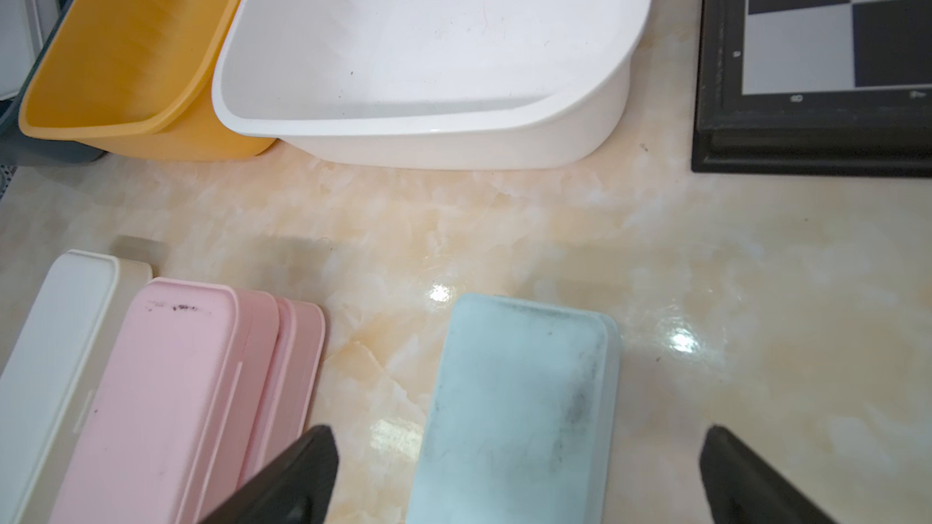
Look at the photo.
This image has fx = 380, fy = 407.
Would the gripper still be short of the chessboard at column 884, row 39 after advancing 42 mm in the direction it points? yes
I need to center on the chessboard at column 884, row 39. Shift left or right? I'd say right.
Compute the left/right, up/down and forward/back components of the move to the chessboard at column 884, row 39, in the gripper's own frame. Move 135 mm to the right, 88 mm up and 95 mm forward.
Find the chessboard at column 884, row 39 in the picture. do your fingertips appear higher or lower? In the picture, the fingertips appear lower than the chessboard at column 884, row 39.
